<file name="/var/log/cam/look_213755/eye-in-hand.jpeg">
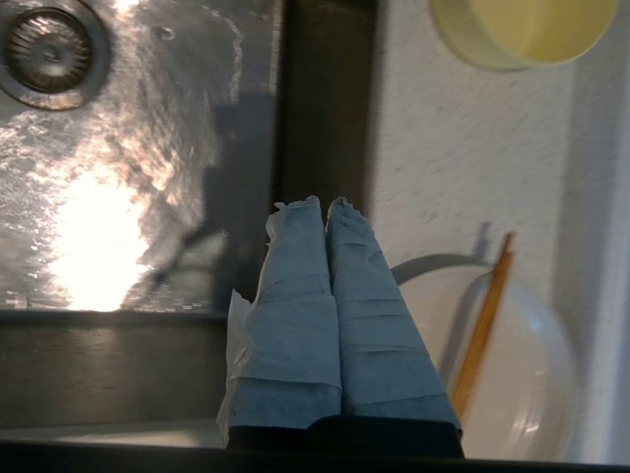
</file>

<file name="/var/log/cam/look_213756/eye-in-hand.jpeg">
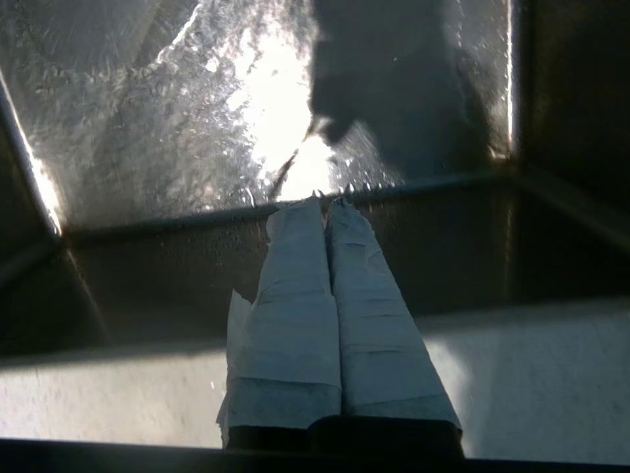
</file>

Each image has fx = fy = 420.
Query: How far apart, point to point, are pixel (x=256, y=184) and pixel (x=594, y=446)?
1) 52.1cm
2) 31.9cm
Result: 2
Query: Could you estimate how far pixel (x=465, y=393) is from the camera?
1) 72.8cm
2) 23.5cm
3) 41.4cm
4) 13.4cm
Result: 2
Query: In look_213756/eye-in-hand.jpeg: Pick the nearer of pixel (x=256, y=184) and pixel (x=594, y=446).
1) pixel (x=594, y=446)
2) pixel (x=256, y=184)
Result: 1
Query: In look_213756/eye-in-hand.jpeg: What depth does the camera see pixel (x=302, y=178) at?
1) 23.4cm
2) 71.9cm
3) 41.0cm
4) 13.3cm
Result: 3
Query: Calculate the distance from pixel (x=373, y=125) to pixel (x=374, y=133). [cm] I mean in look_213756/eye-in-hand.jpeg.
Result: 0.7cm
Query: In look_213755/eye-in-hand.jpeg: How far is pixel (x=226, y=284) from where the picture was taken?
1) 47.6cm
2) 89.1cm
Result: 1
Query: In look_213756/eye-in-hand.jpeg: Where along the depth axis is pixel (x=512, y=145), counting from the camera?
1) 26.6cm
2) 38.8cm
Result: 2
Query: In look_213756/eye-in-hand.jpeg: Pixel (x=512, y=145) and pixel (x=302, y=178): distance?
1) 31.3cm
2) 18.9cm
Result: 2
